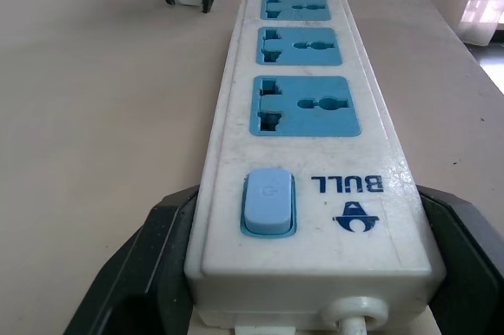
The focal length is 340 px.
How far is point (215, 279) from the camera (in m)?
0.072
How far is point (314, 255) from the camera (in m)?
0.074
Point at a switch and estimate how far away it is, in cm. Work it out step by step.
Pixel: (269, 202)
Endpoints: (245, 201), (291, 201)
Size in the image = 291 − 245 = 46 px
Actual size ≈ 1.1 cm
Distance = focal length × actual size / size in the image = 340 × 1.1 / 46 = 8.1 cm
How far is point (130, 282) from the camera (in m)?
0.061
